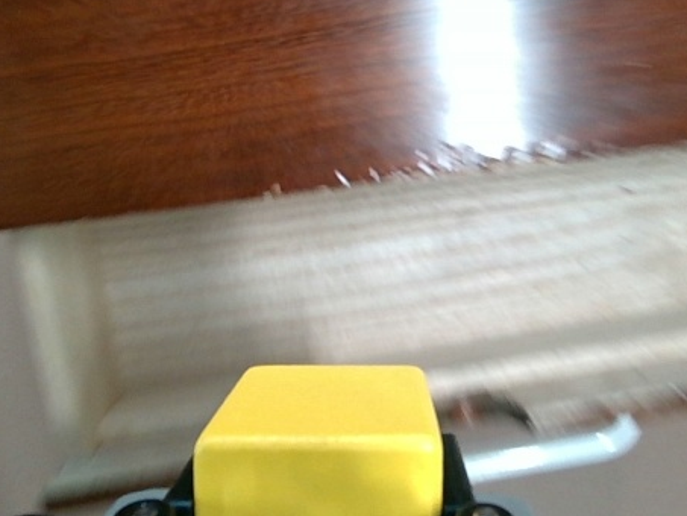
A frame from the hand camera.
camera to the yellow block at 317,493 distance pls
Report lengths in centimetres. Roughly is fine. 12 centimetres.
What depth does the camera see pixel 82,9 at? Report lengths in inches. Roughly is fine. 7 inches.
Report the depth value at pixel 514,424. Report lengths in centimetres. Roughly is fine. 24 centimetres.
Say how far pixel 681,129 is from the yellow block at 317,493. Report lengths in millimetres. 163 millimetres.
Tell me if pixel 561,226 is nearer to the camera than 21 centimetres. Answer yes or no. No.
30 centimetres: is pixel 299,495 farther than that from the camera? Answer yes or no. No.
